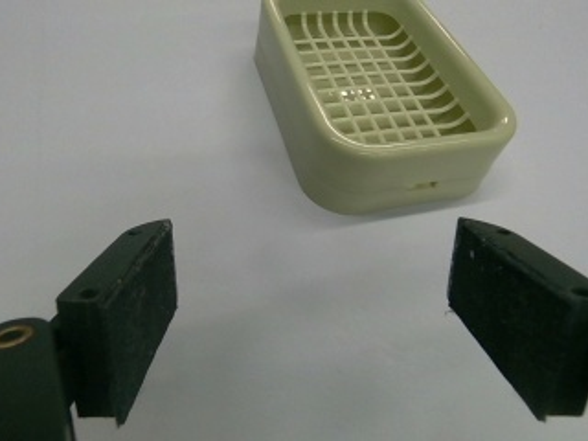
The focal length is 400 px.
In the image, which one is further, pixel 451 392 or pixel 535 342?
pixel 451 392

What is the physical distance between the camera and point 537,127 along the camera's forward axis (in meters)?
0.215

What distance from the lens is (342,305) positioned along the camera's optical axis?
0.467ft

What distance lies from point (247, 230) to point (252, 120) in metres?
0.062

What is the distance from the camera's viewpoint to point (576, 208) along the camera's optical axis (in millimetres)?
185

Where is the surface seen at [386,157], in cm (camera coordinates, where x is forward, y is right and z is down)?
(14.6, 3.3, -2.3)

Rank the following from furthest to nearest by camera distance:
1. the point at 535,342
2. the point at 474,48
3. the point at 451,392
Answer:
the point at 474,48 > the point at 451,392 > the point at 535,342

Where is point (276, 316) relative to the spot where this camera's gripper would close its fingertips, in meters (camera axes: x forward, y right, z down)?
(0.023, -0.009, 0.025)

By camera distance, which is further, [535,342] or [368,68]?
[368,68]

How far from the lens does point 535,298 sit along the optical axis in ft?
0.243

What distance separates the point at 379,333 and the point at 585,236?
0.108 metres

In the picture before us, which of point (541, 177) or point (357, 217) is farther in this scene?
point (541, 177)

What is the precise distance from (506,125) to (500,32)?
0.481 ft

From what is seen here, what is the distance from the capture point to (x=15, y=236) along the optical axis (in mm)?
139

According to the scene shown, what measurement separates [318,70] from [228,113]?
4.8 cm

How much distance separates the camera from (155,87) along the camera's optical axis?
193 millimetres

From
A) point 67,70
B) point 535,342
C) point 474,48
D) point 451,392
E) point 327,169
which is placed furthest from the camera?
point 474,48

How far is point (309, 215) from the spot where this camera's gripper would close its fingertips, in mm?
49

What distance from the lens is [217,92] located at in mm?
196

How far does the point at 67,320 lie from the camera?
6.3cm

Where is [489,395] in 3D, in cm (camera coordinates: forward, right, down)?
(13.2, 6.3, 5.7)

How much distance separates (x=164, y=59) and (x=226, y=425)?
6.97 inches

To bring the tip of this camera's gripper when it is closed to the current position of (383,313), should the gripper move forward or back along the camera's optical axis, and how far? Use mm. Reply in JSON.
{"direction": "forward", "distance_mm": 29}

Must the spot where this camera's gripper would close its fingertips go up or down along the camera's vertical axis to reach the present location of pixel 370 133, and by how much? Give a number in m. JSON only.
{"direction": "up", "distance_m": 0.044}

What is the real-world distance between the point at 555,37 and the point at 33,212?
32.1 centimetres

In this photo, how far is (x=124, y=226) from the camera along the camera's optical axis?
0.147 metres

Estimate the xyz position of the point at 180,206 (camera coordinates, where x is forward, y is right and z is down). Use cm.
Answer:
(15.6, -4.5, -0.5)
